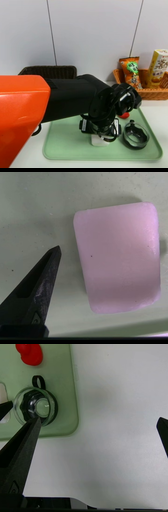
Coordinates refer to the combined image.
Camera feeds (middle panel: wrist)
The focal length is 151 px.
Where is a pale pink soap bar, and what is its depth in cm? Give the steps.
Location: (118, 258)
Edge pixels: (113, 205), (128, 311)
Span in the image = √((128 - 113)² + (311 - 205)²) = 107 px
Actual span ≈ 8.2 cm
Distance = focal length × actual span / span in the image = 151 × 8.2 / 107 = 11.6 cm
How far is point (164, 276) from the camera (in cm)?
14.5
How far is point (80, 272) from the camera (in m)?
0.141
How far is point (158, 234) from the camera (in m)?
0.107
